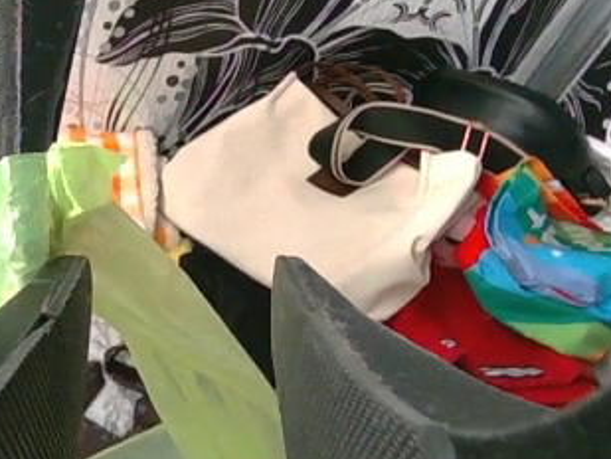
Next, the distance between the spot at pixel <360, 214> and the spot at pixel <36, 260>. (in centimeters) 63.1 centimeters
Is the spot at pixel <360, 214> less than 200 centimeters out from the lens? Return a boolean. true
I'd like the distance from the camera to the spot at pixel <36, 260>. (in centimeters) 14.0 centimeters
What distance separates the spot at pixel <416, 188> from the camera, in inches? 30.0 inches
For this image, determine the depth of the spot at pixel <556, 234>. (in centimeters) 82.4 centimeters
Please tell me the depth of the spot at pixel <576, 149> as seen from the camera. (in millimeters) 798 millimeters
